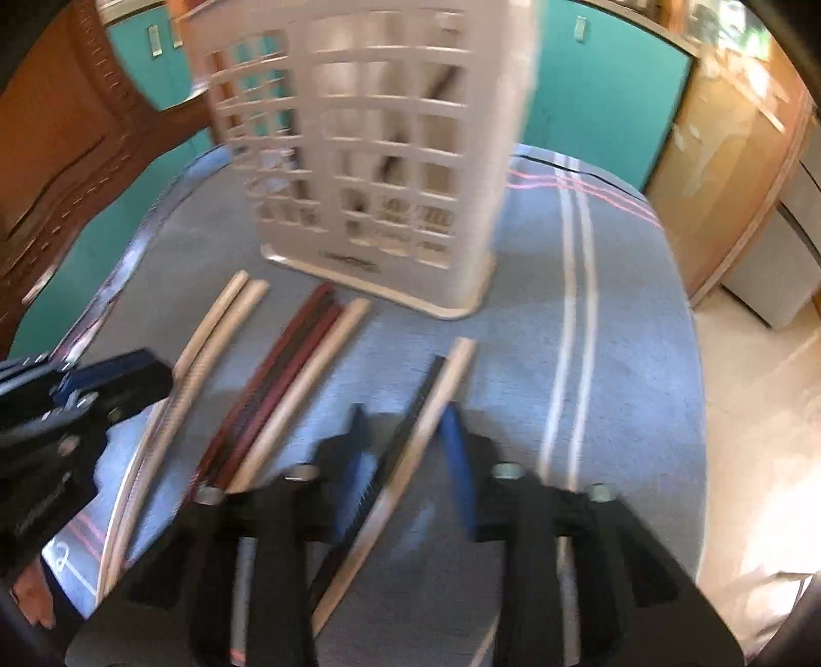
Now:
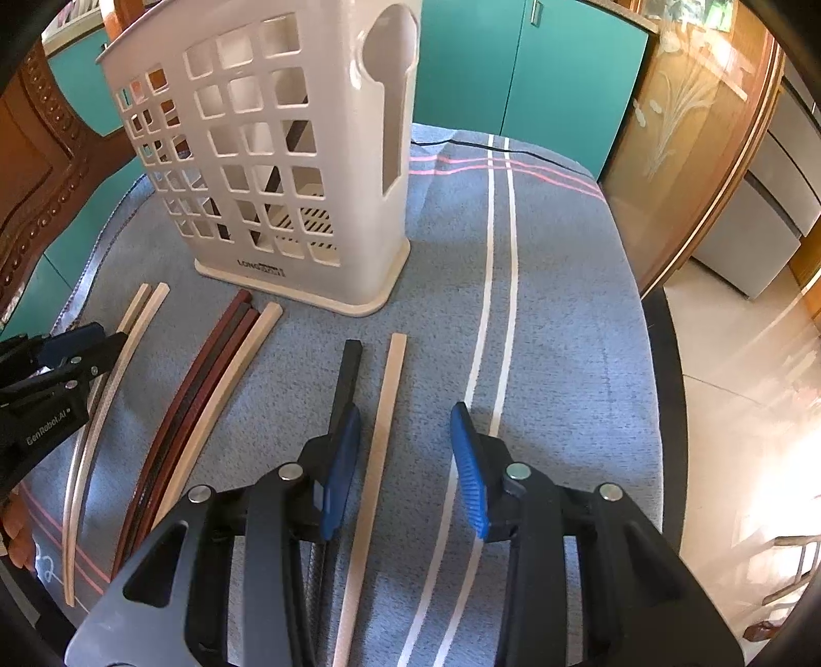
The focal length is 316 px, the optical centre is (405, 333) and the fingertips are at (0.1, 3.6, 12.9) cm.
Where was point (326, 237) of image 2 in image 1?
[441, 238]
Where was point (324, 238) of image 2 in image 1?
[438, 239]
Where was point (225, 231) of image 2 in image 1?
[314, 218]
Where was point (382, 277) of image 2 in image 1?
[476, 283]
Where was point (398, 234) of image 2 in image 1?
[490, 243]
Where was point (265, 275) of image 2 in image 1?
[351, 269]
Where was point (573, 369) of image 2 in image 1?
[642, 384]
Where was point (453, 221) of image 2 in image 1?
[532, 235]
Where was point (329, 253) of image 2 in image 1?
[435, 254]
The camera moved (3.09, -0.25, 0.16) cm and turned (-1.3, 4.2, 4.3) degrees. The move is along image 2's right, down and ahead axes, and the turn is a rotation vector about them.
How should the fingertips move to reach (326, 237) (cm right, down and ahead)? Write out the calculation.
Same point in image 1: (441, 238)
Lens distortion: small
Without the rotation = (441, 238) rotated by (1.3, -4.2, -4.3) degrees = (410, 229)
Disparity in x = 410 - 326 = 84 px
Pixels from centre = 410 - 405 = 5 px
Depth = (focal length * move right - pixels from centre * move ahead) / disparity = (316 * 3.09 - 5 * 0.16) / 84 = (976.44 - 0.8) / 84 = 975.64 / 84 = 11.6 cm
Right of the camera ≈ -3.1 cm
Down from the camera ≈ -3.8 cm
Offset = (right, down, depth) - fingertips = (-3.1, -3.8, 11.6) - (0.1, 3.6, 12.9) = (-3.2, -7.4, -1.3) cm
Would the fingertips close on that exact spot? no
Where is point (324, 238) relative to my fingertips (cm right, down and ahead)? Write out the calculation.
Same point in image 1: (438, 239)
Lens distortion: small
Without the rotation = (438, 239) rotated by (1.3, -4.2, -4.3) degrees = (407, 230)
Disparity in x = 407 - 324 = 83 px
Pixels from centre = 407 - 405 = 2 px
Depth = (focal length * move right - pixels from centre * move ahead) / disparity = (316 * 3.09 - 2 * 0.16) / 83 = (976.44 - 0.32) / 83 = 976.12 / 83 = 11.8 cm
Right of the camera ≈ -3.2 cm
Down from the camera ≈ -3.8 cm
Offset = (right, down, depth) - fingertips = (-3.2, -3.8, 11.8) - (0.1, 3.6, 12.9) = (-3.3, -7.4, -1.1) cm
Would the fingertips close on that exact spot? no
